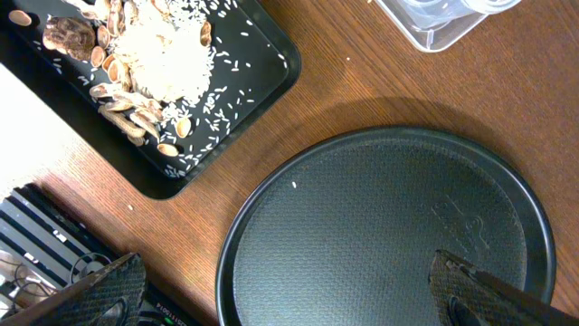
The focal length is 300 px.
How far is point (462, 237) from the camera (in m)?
0.326
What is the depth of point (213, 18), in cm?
27.4
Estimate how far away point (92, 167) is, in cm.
30.3
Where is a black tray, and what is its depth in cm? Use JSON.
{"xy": [384, 196], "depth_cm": 31.3}
